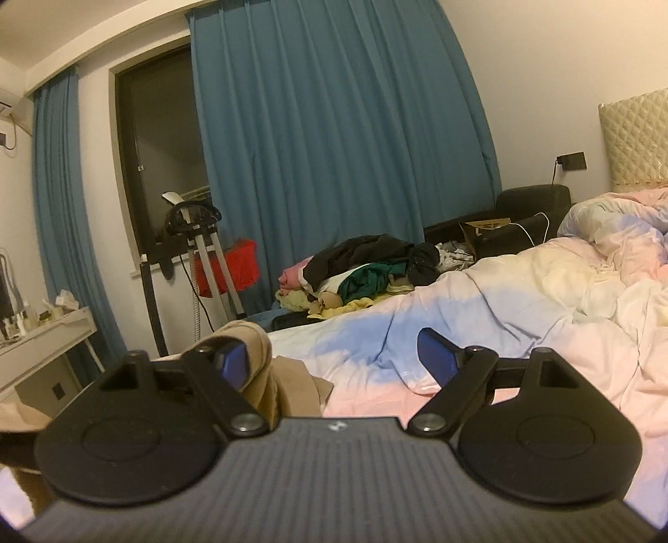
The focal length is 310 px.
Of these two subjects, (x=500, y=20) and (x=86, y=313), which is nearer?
(x=500, y=20)

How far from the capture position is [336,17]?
4.270 ft

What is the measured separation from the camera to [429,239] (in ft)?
5.080

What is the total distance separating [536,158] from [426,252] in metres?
0.887

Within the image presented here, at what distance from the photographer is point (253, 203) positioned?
1437 millimetres

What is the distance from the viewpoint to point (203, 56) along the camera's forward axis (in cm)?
126.6

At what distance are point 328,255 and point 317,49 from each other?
107.0 cm

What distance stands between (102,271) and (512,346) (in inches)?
80.71

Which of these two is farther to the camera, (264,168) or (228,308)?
(264,168)

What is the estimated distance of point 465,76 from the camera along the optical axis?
144.9 cm

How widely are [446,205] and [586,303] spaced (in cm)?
120.7

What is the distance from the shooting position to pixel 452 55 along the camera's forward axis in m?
1.414

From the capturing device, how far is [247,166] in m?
1.402

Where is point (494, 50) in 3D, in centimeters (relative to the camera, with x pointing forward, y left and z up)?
(129.8, -88.0, 120.4)

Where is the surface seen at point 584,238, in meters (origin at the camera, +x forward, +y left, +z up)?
(0.667, -0.682, 0.065)

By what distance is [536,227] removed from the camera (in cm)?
106.1

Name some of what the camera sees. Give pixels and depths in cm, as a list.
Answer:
- bed (522, 301): 46.1 cm
